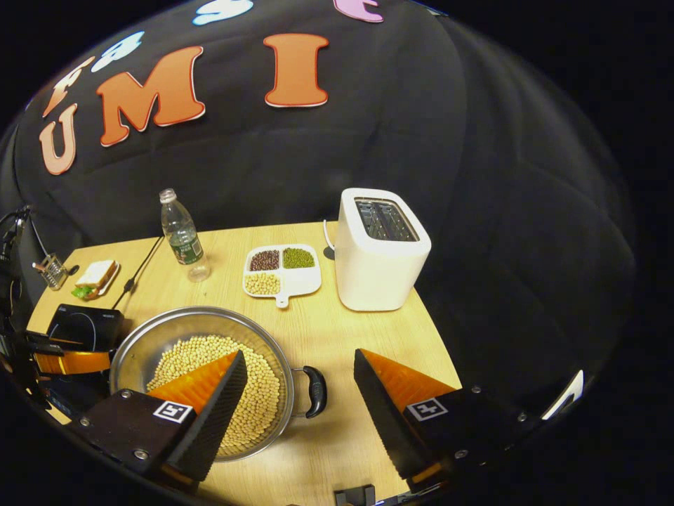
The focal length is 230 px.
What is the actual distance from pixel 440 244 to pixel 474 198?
0.255 metres

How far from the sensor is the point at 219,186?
0.512 meters

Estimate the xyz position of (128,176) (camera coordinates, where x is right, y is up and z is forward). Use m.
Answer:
(-0.560, 0.254, 0.385)

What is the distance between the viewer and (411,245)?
0.289 m

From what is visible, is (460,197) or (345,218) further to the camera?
(460,197)

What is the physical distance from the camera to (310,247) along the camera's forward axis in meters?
0.495

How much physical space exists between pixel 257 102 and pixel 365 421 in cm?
70.6

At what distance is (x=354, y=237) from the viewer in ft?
0.983

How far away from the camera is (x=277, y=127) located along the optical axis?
450 mm

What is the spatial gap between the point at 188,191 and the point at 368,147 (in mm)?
509

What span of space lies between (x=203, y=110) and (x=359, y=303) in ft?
1.934

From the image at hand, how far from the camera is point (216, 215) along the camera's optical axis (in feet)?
1.870

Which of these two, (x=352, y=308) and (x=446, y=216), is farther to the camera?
(x=446, y=216)

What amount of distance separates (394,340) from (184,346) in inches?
13.03

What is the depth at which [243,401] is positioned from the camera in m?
0.207

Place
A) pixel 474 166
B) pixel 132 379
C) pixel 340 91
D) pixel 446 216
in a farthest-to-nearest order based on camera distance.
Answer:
pixel 446 216 > pixel 474 166 > pixel 340 91 > pixel 132 379

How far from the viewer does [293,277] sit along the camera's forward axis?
40.8cm

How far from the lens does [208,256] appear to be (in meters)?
0.470

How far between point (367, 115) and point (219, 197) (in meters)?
0.472

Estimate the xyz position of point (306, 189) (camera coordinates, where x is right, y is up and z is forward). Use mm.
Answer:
(-79, 199, 592)

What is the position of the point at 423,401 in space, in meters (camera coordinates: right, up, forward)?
(0.044, -0.075, 0.076)

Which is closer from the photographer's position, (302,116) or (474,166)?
(302,116)

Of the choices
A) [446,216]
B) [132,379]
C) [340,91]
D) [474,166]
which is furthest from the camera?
[446,216]
